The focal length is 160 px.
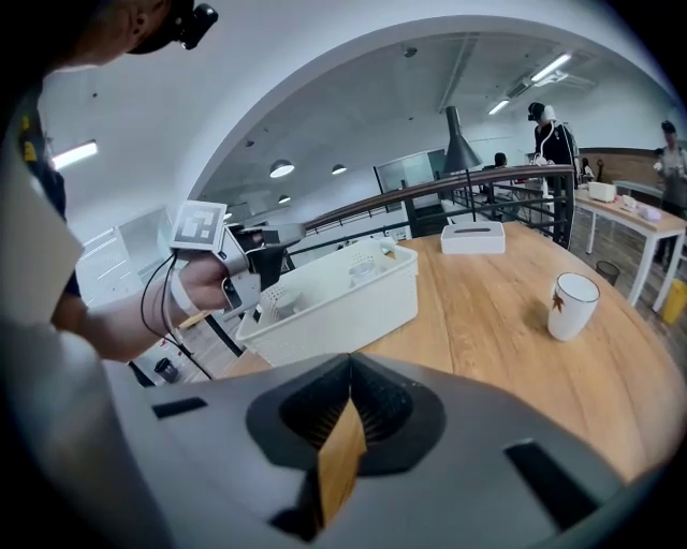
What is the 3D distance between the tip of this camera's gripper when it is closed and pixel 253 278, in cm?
15.5

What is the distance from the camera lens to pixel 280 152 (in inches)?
140.39

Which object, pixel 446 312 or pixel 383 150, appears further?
pixel 383 150

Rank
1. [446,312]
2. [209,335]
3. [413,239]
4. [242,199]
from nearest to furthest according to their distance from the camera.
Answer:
1. [446,312]
2. [413,239]
3. [209,335]
4. [242,199]

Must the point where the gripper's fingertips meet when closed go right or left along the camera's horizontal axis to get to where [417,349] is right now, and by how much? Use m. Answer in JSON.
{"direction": "right", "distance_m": 0.127}

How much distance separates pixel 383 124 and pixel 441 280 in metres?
5.61

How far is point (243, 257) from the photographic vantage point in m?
0.18

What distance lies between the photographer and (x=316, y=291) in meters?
0.48

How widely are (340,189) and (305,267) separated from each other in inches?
249.30

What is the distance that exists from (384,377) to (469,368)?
22.9cm

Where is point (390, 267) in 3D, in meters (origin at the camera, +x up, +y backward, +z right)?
(0.015, -0.406, 0.101)

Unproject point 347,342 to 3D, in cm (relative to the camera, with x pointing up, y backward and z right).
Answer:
(-13.0, -28.8, -0.7)

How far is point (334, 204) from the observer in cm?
604.3

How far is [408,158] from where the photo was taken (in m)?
4.94

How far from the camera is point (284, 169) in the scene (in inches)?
108.98

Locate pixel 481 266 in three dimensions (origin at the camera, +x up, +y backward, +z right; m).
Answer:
(0.020, -0.394, 0.379)

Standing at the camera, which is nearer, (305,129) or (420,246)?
(420,246)

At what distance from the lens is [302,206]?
6003 mm

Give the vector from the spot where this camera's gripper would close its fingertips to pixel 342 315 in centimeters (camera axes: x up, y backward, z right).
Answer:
(-1.8, -15.7, -0.6)

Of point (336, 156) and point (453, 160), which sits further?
point (336, 156)

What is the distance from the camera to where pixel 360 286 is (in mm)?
253

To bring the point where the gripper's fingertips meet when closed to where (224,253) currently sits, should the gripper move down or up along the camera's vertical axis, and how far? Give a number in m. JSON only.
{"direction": "up", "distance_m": 0.077}

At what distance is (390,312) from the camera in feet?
0.97

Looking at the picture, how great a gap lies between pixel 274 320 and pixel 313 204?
21.092 feet

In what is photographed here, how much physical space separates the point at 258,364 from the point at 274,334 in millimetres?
219

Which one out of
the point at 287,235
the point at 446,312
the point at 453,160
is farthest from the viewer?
the point at 453,160

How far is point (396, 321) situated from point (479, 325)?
0.533 ft
